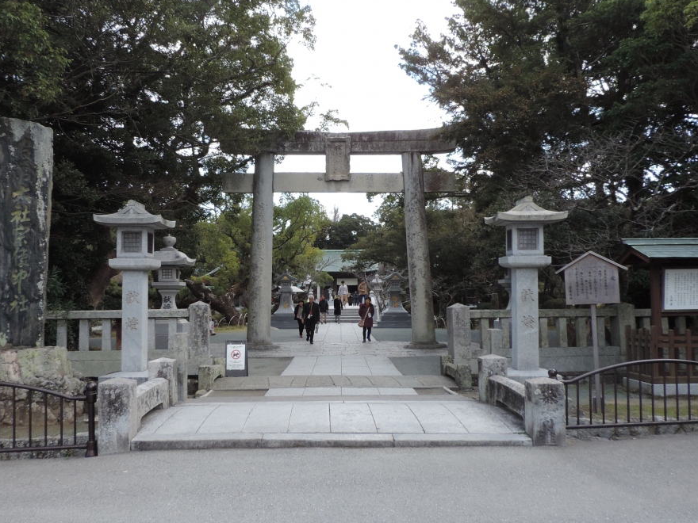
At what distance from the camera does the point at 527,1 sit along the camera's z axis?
14953 millimetres

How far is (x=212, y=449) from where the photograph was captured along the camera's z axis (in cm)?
607

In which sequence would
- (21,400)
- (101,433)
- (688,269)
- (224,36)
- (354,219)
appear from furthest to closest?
(354,219)
(224,36)
(688,269)
(21,400)
(101,433)

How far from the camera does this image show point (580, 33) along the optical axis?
14.1 meters

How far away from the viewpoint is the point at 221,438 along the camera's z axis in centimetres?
614

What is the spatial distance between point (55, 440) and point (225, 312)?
21631 millimetres

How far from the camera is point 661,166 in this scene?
527 inches

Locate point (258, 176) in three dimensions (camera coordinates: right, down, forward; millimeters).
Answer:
(-2727, -2542, 16951)

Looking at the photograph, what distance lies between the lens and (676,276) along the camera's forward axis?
31.9 feet

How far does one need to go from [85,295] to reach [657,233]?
1247cm

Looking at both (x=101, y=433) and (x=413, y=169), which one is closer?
(x=101, y=433)

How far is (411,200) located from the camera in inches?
681

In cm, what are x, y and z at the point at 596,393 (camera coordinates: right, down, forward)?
(366, 197, 881)

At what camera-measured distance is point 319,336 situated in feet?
71.1

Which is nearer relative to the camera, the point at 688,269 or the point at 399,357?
the point at 688,269

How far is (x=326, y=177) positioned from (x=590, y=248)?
799 cm

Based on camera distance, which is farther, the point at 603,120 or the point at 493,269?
the point at 493,269

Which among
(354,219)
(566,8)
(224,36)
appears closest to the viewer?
(224,36)

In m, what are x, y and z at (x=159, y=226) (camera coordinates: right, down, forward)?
(-2.79, -0.52, 8.22)

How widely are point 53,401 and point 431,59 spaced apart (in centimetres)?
1271

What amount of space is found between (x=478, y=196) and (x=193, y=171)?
7.66 metres

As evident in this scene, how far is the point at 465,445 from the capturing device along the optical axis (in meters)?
6.23

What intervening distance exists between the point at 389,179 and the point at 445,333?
6156 mm
